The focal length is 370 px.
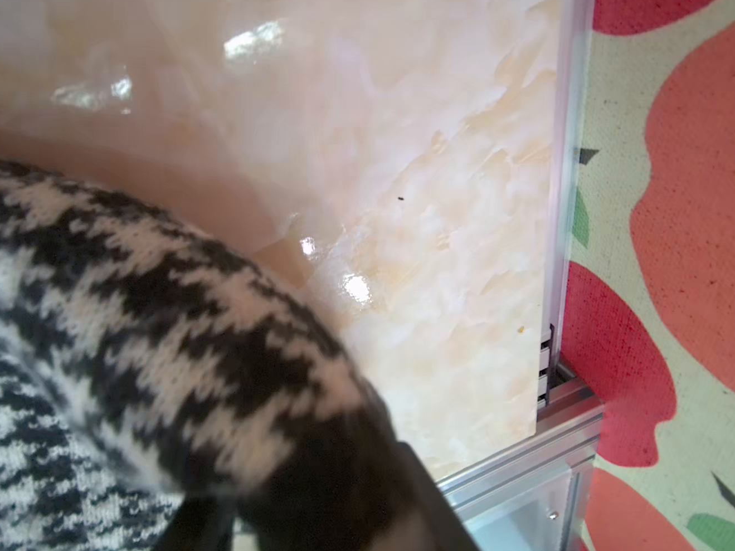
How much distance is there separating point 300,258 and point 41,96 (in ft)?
0.36

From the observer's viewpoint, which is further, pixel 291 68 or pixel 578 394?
pixel 578 394

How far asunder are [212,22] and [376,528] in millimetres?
142

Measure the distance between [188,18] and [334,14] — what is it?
5.1 cm

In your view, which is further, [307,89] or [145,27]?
[307,89]

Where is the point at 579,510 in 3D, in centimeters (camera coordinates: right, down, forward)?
(21.5, 22.9, 44.7)

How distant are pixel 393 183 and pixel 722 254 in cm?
18.0

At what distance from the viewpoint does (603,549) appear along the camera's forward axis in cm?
45.2

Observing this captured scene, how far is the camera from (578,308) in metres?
0.34

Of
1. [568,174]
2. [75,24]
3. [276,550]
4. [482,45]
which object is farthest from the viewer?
[568,174]

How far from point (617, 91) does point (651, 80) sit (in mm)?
19

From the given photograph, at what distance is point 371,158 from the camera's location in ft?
0.54

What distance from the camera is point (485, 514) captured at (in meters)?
0.37

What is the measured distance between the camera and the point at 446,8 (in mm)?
148

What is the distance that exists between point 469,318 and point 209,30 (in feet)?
0.64

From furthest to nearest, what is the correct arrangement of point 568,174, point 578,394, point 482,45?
point 578,394 → point 568,174 → point 482,45

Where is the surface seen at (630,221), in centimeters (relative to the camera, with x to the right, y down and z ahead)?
(16.2, -3.3, 26.7)

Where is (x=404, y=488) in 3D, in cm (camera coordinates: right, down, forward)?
(0.7, 4.2, 8.3)

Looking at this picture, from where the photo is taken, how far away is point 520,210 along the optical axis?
0.702 feet

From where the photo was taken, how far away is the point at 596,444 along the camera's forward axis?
389 millimetres

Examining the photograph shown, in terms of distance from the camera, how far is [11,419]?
119 millimetres

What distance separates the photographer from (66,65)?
0.10 metres

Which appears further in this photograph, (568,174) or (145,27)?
(568,174)
